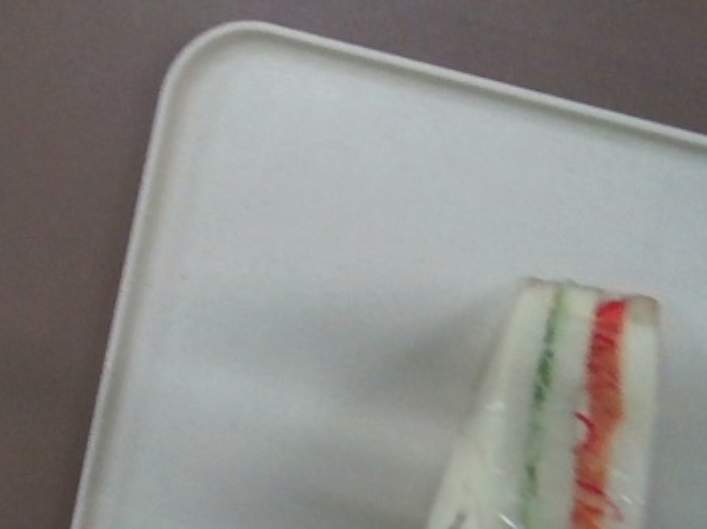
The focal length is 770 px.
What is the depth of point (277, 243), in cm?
30.6
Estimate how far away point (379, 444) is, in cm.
31.7
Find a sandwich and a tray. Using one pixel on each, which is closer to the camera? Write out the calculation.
Sandwich: at (550, 462), depth ≈ 23.7 cm
Tray: at (281, 259), depth ≈ 30.7 cm
Comparison: 23.7 < 30.7
Answer: sandwich
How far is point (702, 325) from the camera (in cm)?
28.3
